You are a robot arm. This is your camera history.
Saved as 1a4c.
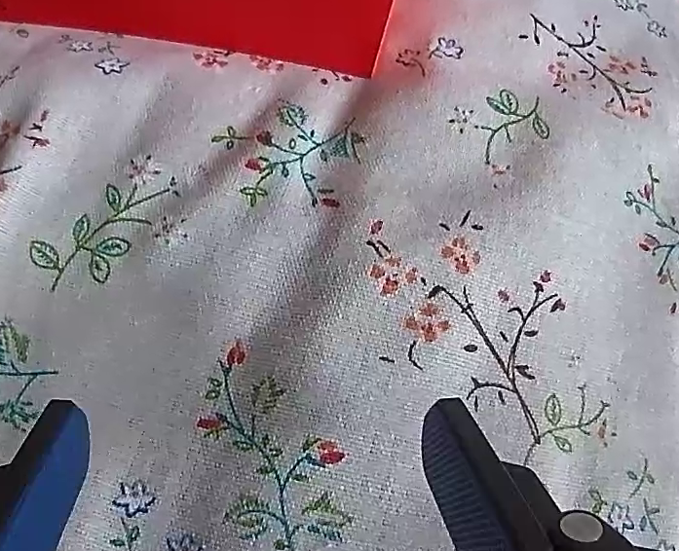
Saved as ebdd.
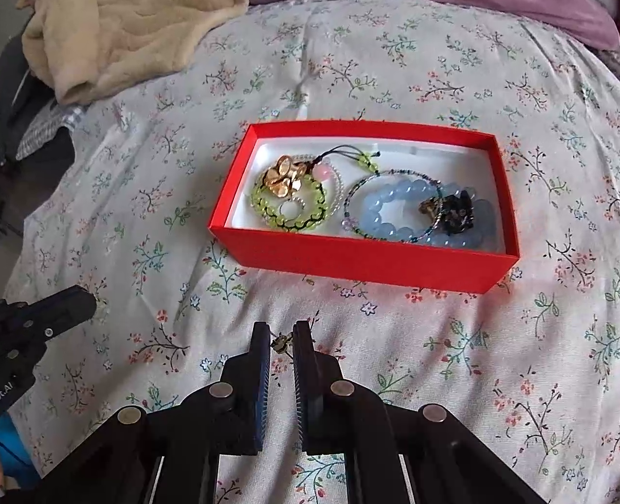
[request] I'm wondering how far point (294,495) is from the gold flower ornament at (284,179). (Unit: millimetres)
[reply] 202 mm
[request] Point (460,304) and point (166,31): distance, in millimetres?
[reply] 665 mm
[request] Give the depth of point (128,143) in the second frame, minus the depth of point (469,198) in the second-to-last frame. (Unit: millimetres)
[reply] 210 mm
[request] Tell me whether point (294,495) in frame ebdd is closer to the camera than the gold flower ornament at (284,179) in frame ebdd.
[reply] yes
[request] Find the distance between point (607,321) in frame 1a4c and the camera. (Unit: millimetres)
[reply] 160 mm
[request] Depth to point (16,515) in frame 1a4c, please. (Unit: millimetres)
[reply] 74 mm
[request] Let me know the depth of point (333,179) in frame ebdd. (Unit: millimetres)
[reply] 195 mm
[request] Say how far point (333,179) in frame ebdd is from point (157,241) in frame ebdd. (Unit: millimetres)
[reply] 163 mm
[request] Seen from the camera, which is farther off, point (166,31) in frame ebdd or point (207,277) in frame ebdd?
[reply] point (166,31) in frame ebdd
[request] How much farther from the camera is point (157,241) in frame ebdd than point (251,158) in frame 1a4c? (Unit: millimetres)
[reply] 76 mm
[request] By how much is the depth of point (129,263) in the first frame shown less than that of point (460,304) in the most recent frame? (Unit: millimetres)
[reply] 25 mm
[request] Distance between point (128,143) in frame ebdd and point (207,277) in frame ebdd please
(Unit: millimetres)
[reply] 320 mm
